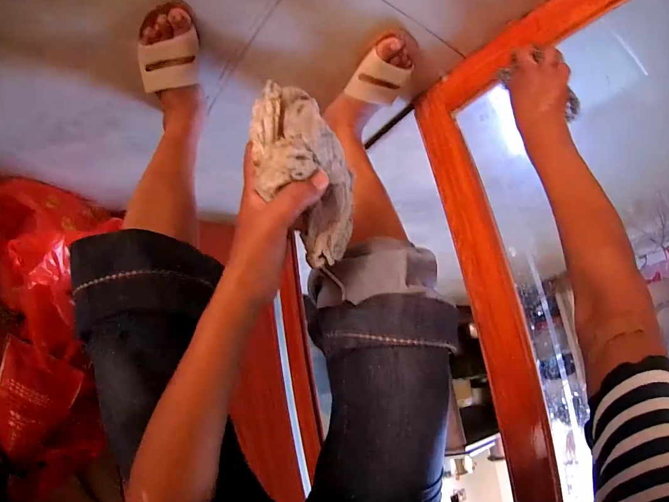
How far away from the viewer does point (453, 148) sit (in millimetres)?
557

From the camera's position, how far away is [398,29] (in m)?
0.494

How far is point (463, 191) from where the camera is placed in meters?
0.533

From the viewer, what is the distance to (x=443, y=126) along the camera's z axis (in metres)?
0.576

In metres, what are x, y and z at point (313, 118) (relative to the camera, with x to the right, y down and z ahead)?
(-0.017, -0.097, 0.270)

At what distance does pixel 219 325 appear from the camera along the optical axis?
0.272 metres

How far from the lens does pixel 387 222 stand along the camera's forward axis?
1.589ft

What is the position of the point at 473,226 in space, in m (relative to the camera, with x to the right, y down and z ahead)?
(0.192, -0.036, 0.511)

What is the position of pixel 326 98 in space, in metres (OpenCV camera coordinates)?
(-0.019, -0.258, 0.616)

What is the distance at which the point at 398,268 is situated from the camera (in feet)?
1.245

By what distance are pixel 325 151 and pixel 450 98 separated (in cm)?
38.5

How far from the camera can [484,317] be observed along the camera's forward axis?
0.476 meters

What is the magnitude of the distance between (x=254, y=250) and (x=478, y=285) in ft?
1.109

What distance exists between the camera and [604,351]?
8.77 inches
